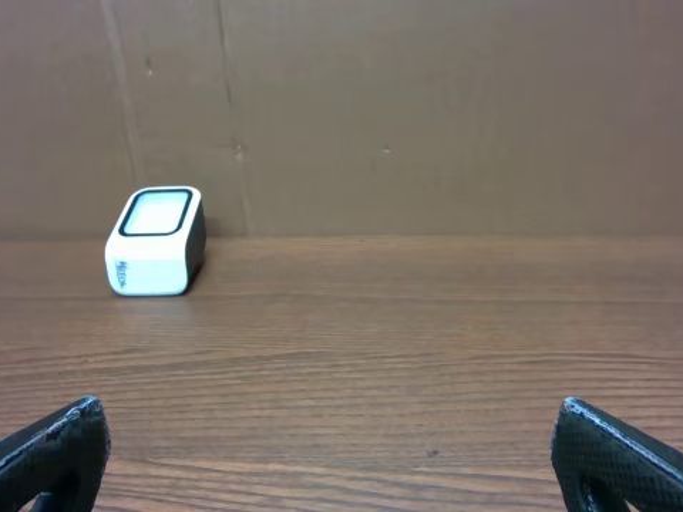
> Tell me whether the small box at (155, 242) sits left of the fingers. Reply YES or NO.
YES
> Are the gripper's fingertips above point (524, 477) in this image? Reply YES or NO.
YES
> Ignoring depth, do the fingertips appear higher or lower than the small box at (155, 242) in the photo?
lower
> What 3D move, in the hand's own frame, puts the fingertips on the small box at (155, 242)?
left: 18.8 cm, down: 12.4 cm and forward: 38.5 cm
